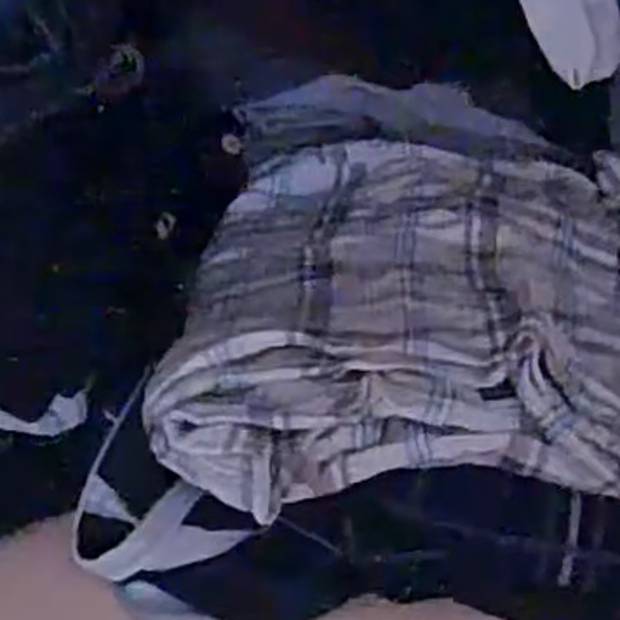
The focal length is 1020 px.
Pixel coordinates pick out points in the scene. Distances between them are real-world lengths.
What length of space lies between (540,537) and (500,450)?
0.117 feet

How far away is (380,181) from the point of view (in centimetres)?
52.9

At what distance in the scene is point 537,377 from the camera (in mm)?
381

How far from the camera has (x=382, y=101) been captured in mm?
575

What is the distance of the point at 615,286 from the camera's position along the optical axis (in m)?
0.459

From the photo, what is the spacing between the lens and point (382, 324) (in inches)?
16.18

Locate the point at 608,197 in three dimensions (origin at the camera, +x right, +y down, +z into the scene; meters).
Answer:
(0.155, -0.058, 0.517)

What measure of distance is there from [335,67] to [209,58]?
71 millimetres

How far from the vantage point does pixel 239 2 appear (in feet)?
1.799

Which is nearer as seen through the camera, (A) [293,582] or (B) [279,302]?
(A) [293,582]

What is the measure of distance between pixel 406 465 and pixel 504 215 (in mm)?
154

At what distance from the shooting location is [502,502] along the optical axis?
0.384 metres

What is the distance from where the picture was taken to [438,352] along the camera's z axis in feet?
1.295

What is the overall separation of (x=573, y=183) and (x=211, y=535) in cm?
26.0

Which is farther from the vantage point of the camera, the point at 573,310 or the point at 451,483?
the point at 573,310

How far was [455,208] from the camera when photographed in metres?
0.490

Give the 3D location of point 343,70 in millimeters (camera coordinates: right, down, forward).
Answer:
(19, -136, 570)

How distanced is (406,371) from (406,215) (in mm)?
126

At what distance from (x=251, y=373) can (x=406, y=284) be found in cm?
8.5

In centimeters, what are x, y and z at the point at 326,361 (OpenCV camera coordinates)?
(0.7, 2.0, 39.3)

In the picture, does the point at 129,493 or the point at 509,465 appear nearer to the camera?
the point at 509,465
